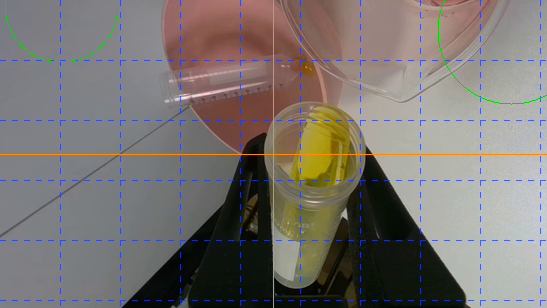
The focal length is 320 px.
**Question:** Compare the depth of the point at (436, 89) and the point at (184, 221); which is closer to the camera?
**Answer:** The point at (436, 89).

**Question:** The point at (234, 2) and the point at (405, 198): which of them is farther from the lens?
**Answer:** The point at (405, 198).

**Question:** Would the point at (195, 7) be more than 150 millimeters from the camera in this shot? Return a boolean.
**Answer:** True

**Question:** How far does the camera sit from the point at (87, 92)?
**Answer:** About 301 millimeters.

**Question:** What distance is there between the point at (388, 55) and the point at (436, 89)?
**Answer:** About 43 millimeters.

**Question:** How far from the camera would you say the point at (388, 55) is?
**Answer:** About 233 millimeters.

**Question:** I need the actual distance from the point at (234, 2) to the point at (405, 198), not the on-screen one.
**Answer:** About 236 millimeters.

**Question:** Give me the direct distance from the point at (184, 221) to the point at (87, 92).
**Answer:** About 444 millimeters.

